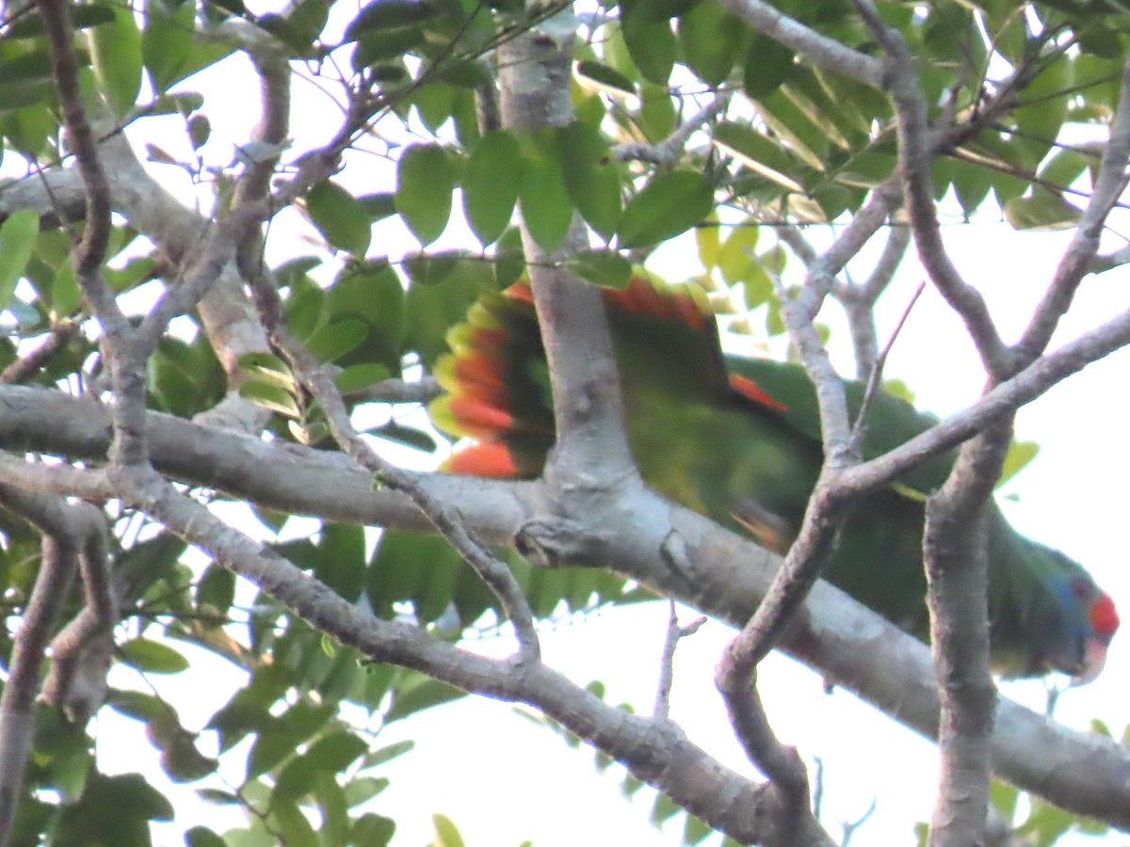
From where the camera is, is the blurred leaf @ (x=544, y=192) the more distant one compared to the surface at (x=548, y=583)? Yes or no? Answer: no
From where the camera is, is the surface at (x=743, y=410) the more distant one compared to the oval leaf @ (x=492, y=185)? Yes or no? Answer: yes
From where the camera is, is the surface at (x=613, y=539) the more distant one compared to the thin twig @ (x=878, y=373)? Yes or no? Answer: yes
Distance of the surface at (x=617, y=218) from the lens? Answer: roughly 91.5 cm
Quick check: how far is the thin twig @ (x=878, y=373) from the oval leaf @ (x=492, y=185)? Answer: roughly 21.5 cm
